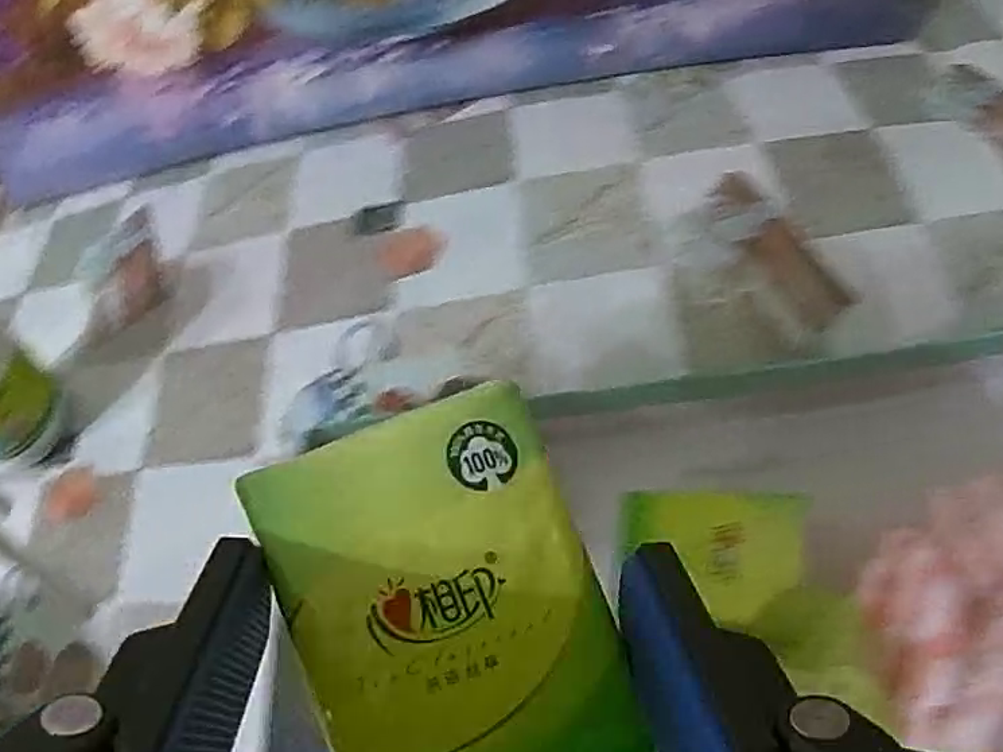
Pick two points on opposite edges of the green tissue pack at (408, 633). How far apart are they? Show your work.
Physical size ≈ 4.5 cm
Edge pixels: (302, 674), (592, 564)
Apparent size = √((592 − 302)² + (674 − 564)²) = 310 px
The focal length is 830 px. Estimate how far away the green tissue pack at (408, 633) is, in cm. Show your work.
Depth = focal length × physical size / apparent size = 830 × 4.5 / 310 = 12.0 cm
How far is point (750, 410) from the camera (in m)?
0.30
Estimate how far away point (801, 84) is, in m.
0.41
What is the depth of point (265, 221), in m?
0.45
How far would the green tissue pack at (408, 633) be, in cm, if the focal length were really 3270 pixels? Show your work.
Depth = focal length × physical size / apparent size = 3270 × 4.5 / 310 = 47.5 cm
